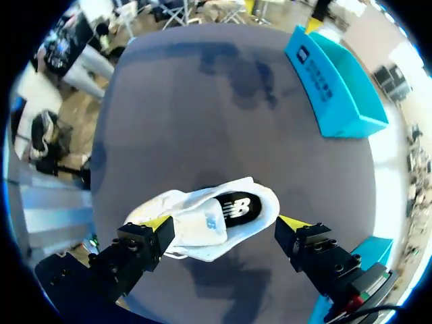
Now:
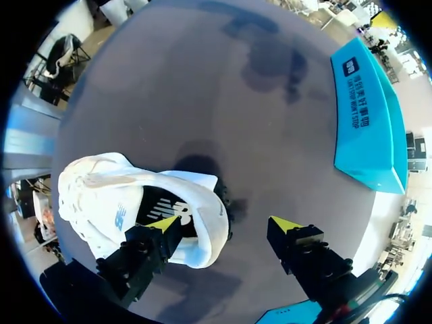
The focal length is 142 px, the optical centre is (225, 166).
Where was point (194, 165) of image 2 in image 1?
[232, 176]
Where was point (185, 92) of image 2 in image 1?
[202, 130]
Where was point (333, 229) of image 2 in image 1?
[344, 180]
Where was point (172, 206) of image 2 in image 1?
[233, 205]
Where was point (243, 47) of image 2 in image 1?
[223, 79]
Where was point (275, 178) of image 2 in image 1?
[285, 162]
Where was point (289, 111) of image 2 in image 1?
[275, 113]
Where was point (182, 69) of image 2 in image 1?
[190, 113]
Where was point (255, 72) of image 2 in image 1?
[241, 96]
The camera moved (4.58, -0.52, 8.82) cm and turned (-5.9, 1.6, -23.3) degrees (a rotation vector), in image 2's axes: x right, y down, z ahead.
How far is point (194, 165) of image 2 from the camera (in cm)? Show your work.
Same point in image 1: (232, 176)
Lens distortion: small
With the camera's turn undone = (232, 176) rotated by (5.9, -1.6, 23.3) degrees = (227, 163)
Shift in x = 227 − 194 = 33 px
Pixels from centre = 227 − 225 = 2 px
Depth = (focal length × move right − pixels from centre × move ahead) / shift = (142 × 4.58 − 2 × 8.82) / 33 = (650.36 − 17.64) / 33 = 632.72 / 33 = 19.2 cm
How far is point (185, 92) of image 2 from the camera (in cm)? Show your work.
Same point in image 1: (202, 130)
Lens distortion: too large to triangulate
Estimated depth ≈ 19.5 cm
